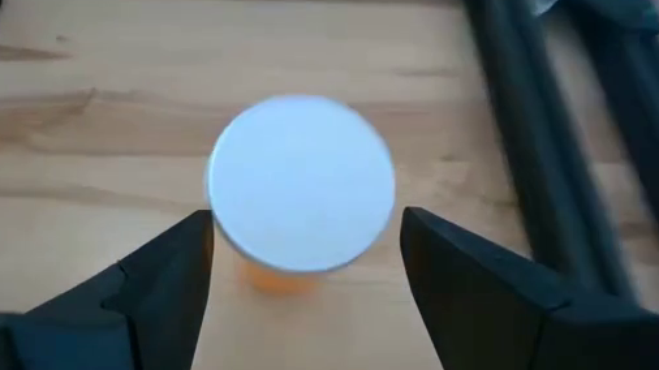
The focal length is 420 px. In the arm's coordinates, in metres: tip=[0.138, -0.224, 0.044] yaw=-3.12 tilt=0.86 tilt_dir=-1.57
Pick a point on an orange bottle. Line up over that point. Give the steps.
Orange bottle: at (300, 197)
Where the gripper would land: (311, 226)
Gap right in the picture ≈ -0.003 m
Gap up in the picture ≈ 0.006 m
Picture right, in the arm's axes = (cos(yaw), sin(yaw)) = (cos(-3.12), sin(-3.12)) = (-1.000, -0.022)
Picture up, in the arm's axes = (-sin(yaw), cos(yaw)) = (0.022, -1.000)
Move = gap right · picture right + gap up · picture up = -0.003 · (-1.000, -0.022) + 0.006 · (0.022, -1.000) = (0.003, -0.006) m
New position = tip + move = (0.138, -0.224) + (0.003, -0.006) = (0.141, -0.230) m
Length of the move = √(0.003² + (-0.006)²) = 0.007 m
Lined up already (within 0.02 m)? 0.007 < 0.02, so yes
